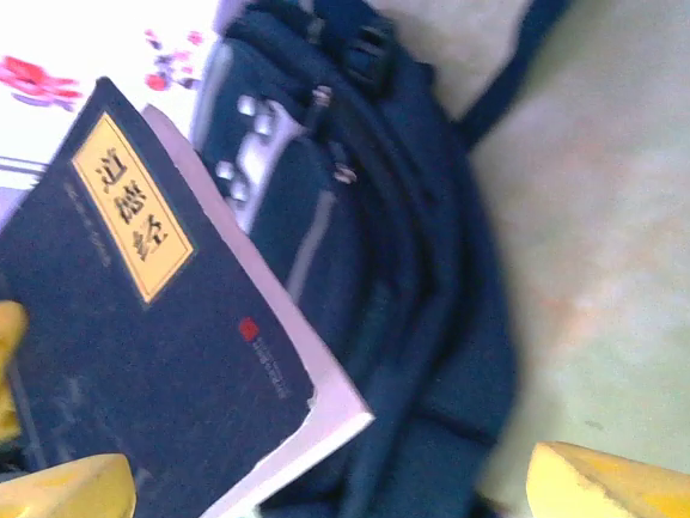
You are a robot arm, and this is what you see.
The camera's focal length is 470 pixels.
Q: To drag the book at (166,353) toward the middle of the image, which side of it do you hold, right or left?
A: Right.
Q: Seen from the wrist camera, if the book were carried over to a box held by the gripper, which way would the book move, right or left?
A: Right.
